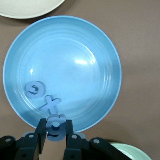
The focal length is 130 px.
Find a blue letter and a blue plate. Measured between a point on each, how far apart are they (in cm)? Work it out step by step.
Blue letter: at (55, 126), depth: about 14.7 cm
Blue plate: at (103, 53), depth: about 22.9 cm
Offset in the image plane: about 12.8 cm
Depth offset = 22.9 - 14.7 = 8.2 cm
Total distance = sqrt(offset in the image plane^2 + depth offset^2) = sqrt(12.8^2 + 8.2^2) = 15.2 cm
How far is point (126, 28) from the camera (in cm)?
24.3
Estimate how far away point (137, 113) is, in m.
0.260
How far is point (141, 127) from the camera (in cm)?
26.3
